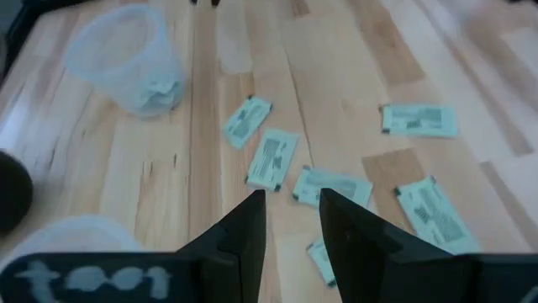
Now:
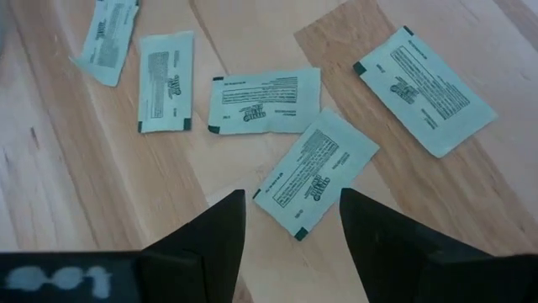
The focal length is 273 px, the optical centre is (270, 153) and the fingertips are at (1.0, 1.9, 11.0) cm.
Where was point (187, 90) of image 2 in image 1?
[284, 167]
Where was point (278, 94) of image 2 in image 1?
[342, 190]
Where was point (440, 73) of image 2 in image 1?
[447, 211]
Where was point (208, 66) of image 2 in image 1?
[302, 158]
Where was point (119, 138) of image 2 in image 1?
[230, 182]
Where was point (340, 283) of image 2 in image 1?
out of view
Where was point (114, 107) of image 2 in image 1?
[234, 162]
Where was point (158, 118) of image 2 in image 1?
[260, 178]
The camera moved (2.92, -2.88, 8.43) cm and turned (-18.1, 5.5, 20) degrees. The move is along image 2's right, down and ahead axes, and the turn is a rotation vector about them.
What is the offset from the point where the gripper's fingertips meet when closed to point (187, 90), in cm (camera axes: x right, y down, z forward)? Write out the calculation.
Match in image 1: (284, 167)
Lens distortion: small
Corrected for the turn = (284, 167) rotated by (18.1, -5.5, -20) degrees = (247, 80)
Disparity in x = 247 − 187 = 60 px
Pixels from centre = 247 − 270 = -23 px
Depth = (focal length × move right − pixels from centre × move ahead) / disparity = (273 × 2.92 − (-23) × 8.43) / 60 = (797.16 − (-193.89)) / 60 = 991.05 / 60 = 16.5 cm
Right of the camera = (x − centre x) × depth / focal length = (187 − 270) × 16.5 / 273 = -5.0 cm
Down from the camera = (y − centre y) × depth / focal length = (90 − 153) × 16.5 / 273 = -3.8 cm
From the fingertips = (right, down, depth) − fingertips = (-5.0, -3.8, 16.5) − (1.0, 1.9, 11.0) = (-6.0, -5.7, 5.5) cm
Between the fingers? no
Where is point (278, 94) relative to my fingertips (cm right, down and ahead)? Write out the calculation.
Match in image 1: (342, 190)
Lens distortion: small
Corrected for the turn = (342, 190) rotated by (18.1, -5.5, -20) degrees = (309, 82)
Disparity in x = 309 − 278 = 31 px
Pixels from centre = 309 − 270 = 39 px
Depth = (focal length × move right − pixels from centre × move ahead) / disparity = (273 × 2.92 − 39 × 8.43) / 31 = (797.16 − 328.77) / 31 = 468.39 / 31 = 15.1 cm
Right of the camera = (x − centre x) × depth / focal length = (278 − 270) × 15.1 / 273 = 0.4 cm
Down from the camera = (y − centre y) × depth / focal length = (94 − 153) × 15.1 / 273 = -3.3 cm
From the fingertips = (right, down, depth) − fingertips = (0.4, -3.3, 15.1) − (1.0, 1.9, 11.0) = (-0.6, -5.2, 4.1) cm
Between the fingers? no
